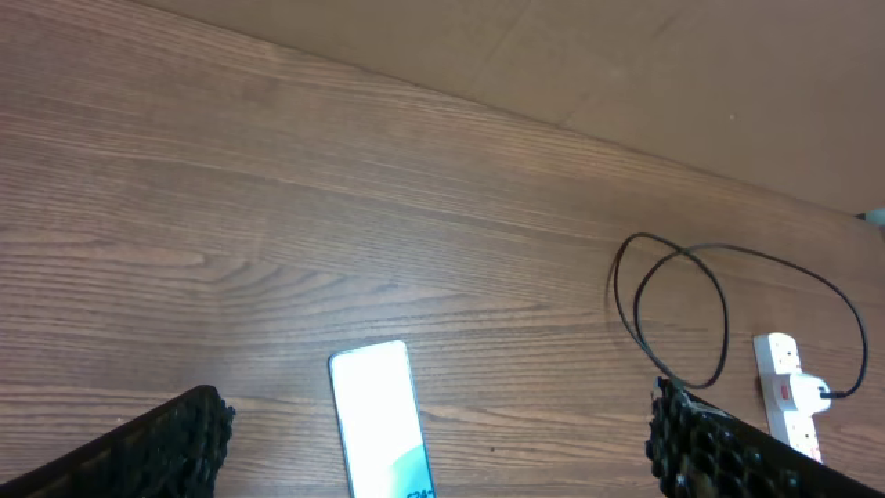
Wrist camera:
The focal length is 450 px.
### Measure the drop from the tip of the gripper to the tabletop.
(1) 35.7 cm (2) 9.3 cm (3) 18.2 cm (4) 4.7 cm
1

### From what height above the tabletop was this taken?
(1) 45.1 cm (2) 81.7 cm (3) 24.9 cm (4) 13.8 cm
1

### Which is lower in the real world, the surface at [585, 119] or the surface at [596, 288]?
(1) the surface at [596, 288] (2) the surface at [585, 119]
1

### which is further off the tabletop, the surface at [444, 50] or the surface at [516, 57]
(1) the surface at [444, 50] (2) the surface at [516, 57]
2

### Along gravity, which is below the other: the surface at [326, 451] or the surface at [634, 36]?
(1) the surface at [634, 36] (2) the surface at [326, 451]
2

